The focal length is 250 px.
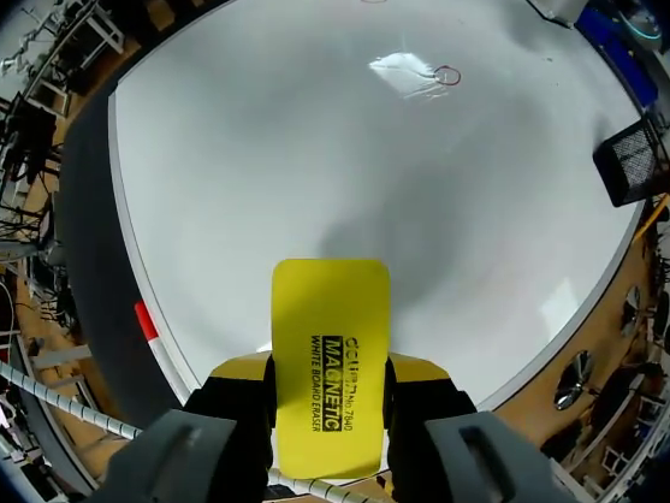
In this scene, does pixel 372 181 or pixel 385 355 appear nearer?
pixel 385 355

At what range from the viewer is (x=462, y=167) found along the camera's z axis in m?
0.17

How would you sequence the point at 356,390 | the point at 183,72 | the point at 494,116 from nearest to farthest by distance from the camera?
the point at 356,390, the point at 494,116, the point at 183,72

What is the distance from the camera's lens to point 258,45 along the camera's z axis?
197 mm

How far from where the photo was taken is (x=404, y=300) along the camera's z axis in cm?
17.0

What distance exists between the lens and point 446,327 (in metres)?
0.17

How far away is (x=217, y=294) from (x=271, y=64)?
218 mm

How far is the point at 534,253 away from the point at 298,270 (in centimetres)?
19.2

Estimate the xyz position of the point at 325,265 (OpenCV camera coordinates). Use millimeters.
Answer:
(-4, 5, 98)

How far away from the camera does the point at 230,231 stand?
18.2 cm

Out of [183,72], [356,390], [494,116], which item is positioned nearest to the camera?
[356,390]

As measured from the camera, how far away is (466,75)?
178 mm

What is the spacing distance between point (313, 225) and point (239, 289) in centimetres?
7.2

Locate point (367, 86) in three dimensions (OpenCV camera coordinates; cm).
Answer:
(2.9, -14.2, 18.3)

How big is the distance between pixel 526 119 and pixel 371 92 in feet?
0.52

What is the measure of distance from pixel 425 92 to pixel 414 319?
0.19 meters

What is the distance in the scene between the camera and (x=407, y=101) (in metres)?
0.18

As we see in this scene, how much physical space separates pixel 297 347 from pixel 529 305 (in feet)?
0.62

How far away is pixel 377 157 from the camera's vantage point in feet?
0.58

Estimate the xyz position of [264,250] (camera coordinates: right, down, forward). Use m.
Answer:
(-0.051, 0.000, 0.179)

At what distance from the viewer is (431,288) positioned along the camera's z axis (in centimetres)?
16.9

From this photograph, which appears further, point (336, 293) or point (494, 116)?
point (494, 116)
